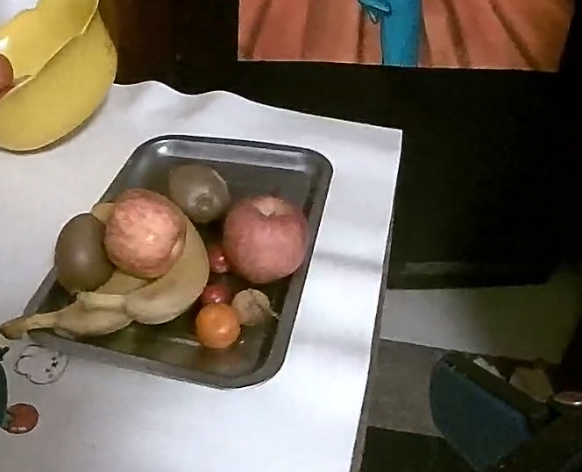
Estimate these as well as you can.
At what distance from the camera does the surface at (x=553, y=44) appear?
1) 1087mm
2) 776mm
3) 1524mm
1) 1087mm
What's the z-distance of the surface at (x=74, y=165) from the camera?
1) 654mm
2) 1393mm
1) 654mm
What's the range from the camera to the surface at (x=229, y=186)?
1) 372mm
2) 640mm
2) 640mm
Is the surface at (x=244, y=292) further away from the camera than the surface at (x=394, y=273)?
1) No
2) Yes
1) No
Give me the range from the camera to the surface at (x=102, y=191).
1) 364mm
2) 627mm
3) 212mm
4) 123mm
2) 627mm
